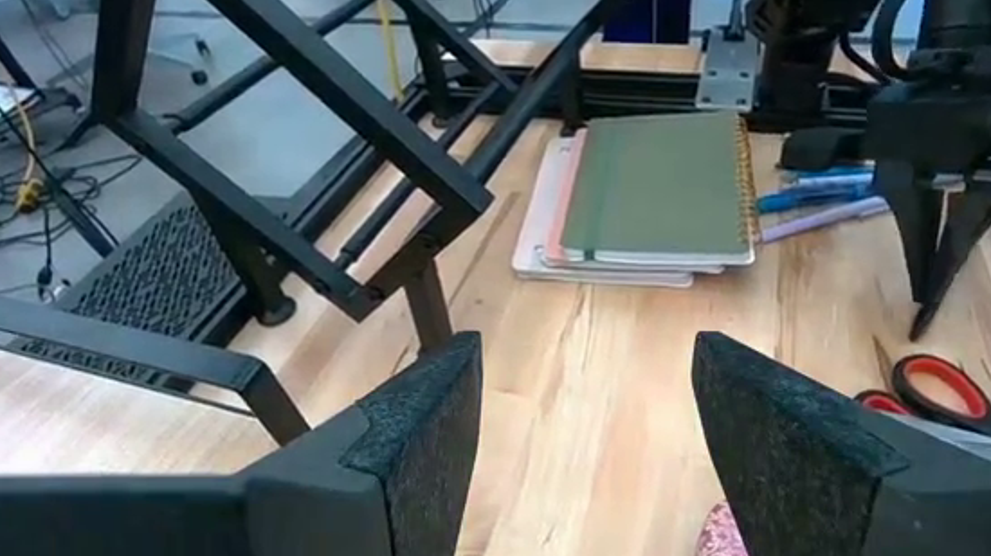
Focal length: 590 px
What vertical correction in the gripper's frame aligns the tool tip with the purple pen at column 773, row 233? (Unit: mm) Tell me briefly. Shift 75 millimetres down.
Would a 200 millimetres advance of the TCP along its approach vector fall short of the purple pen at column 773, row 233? Yes
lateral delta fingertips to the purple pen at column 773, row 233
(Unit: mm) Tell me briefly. Maybe 162 millimetres right.
